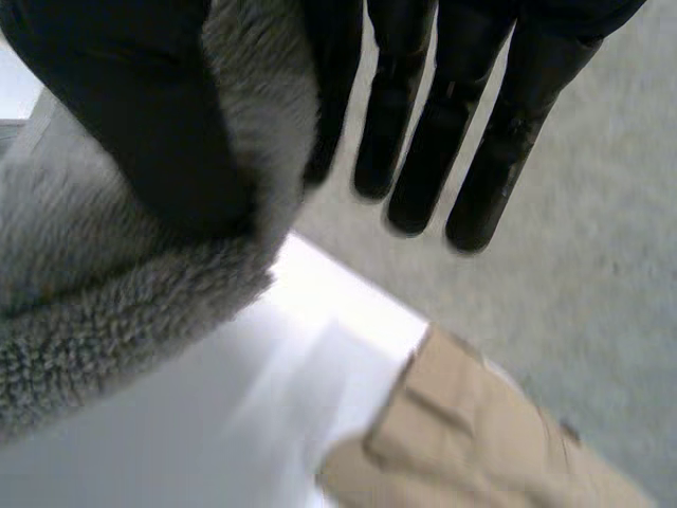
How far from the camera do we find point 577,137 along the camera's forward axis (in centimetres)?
52.7

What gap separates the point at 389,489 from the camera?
242 mm

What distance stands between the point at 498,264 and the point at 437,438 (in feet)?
1.26

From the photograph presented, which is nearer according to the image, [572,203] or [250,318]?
[250,318]

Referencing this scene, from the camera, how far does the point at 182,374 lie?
10.73 inches

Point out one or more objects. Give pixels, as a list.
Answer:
- towel (95,308)

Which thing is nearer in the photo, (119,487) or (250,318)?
(119,487)

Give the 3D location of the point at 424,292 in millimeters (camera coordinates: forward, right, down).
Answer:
(617, 133, 62)

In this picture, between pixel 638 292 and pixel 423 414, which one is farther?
pixel 638 292

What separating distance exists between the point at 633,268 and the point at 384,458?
48.6cm

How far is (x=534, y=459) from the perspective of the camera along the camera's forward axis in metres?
0.25

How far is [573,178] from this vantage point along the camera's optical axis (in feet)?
1.77

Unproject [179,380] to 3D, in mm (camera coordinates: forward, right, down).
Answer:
(267, -100, 84)

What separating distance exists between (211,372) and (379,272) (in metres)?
0.37

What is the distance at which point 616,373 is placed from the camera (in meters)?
0.59

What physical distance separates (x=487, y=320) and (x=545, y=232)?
149 mm

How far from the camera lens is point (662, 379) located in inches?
22.83

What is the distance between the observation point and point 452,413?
0.876ft
